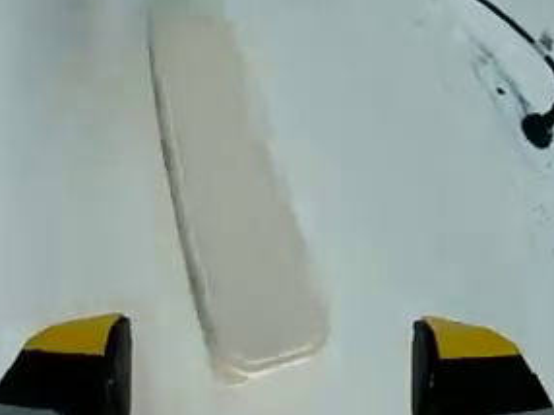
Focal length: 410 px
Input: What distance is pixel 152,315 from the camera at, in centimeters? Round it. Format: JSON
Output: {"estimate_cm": 20}
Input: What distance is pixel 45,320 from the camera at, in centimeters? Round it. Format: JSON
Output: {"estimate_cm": 18}
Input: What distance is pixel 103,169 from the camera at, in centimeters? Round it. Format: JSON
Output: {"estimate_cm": 22}
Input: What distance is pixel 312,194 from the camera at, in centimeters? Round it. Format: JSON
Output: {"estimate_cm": 25}
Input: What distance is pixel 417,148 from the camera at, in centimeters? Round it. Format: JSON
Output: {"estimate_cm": 29}
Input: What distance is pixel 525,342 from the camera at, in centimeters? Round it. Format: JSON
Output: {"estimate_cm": 24}
